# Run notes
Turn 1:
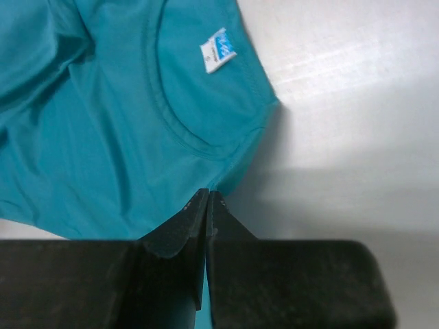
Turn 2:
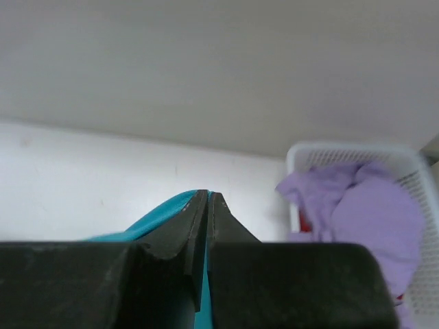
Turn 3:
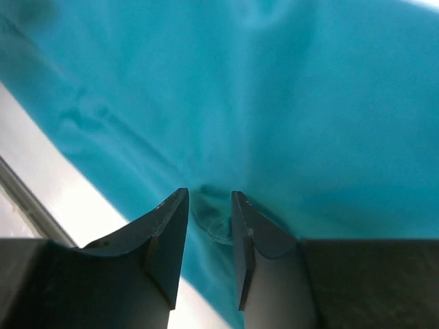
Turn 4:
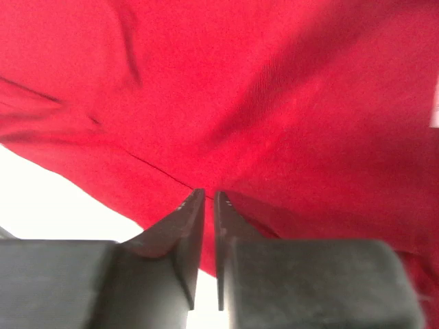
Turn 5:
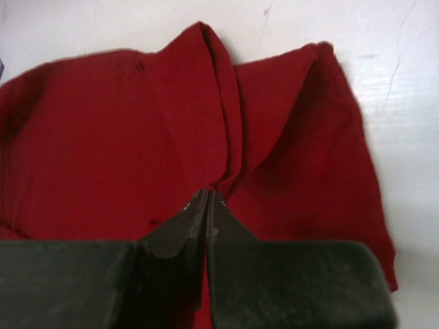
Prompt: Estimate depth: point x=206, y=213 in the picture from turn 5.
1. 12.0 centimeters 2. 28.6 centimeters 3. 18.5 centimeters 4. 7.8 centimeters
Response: 1

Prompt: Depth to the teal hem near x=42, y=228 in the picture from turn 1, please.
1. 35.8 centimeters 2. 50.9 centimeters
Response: 1

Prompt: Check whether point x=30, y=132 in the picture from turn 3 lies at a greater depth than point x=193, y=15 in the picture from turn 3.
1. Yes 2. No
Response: 1

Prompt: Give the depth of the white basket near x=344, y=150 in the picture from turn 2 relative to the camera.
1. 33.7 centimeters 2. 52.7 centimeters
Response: 2

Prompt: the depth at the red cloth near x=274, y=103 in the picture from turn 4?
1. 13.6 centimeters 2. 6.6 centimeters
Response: 1

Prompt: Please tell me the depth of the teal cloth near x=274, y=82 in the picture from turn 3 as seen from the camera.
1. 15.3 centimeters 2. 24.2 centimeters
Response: 1

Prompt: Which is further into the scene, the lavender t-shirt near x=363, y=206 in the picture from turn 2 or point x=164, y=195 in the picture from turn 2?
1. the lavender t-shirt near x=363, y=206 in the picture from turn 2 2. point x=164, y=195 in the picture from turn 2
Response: 2

